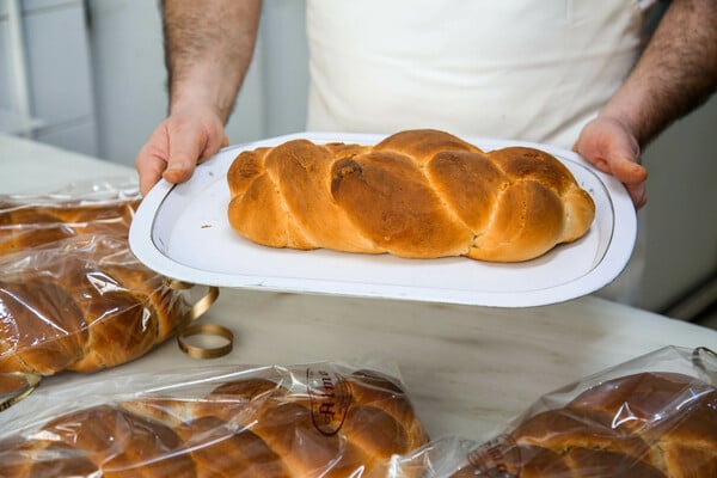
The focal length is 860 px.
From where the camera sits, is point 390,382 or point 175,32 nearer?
point 390,382

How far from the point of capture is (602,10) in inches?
46.3

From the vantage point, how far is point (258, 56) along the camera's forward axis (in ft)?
7.79

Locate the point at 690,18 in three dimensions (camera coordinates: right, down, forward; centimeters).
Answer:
(45, -30, 117)

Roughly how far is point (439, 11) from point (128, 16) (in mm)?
1437

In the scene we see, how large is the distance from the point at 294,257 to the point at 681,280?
5.59 feet

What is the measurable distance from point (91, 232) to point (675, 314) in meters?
1.78

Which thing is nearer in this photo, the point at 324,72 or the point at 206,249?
the point at 206,249

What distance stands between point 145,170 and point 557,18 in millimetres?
591

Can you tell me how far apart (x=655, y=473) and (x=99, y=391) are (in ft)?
1.41

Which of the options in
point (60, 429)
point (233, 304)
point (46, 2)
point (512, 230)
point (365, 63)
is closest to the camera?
point (60, 429)

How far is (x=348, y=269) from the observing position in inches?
32.5

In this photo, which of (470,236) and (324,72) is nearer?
(470,236)

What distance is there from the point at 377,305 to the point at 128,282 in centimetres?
30

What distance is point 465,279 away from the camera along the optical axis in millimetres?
802

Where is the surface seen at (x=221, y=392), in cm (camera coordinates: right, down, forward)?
(-11, 12, 68)

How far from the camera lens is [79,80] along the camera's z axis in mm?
2248

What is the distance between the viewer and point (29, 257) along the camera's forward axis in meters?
0.92

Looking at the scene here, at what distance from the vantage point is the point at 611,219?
872 millimetres

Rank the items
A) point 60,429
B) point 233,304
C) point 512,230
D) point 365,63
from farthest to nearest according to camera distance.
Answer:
1. point 365,63
2. point 233,304
3. point 512,230
4. point 60,429

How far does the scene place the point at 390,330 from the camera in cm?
98

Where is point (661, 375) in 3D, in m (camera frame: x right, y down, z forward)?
(0.23, 0.10, 0.66)

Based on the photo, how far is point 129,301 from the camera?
884 mm
